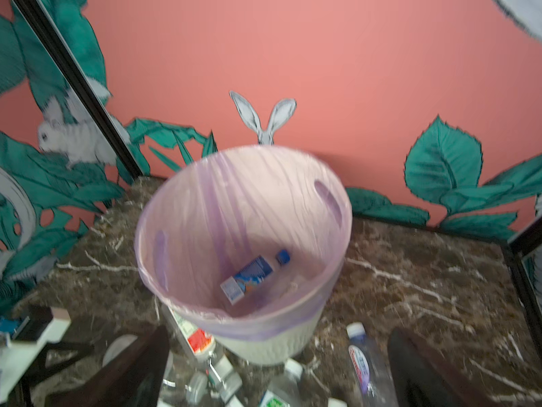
The surface at (28, 135) has a depth from the camera of 59.1 cm.
Along the camera's viewing axis, the surface at (524, 171) is 45.8 cm out.
Relative to the camera, the surface at (29, 283) sits at a depth of 63.1 cm.
The distance from the surface at (28, 135) to the surface at (524, 171) is 113.9 cm.
The surface at (195, 252) and the surface at (469, 128) are 56.6 cm apart.
The distance between the lens and the surface at (195, 252) is 39.2 cm.
In this image, the depth of the surface at (413, 314) is roughly 46.2 cm.
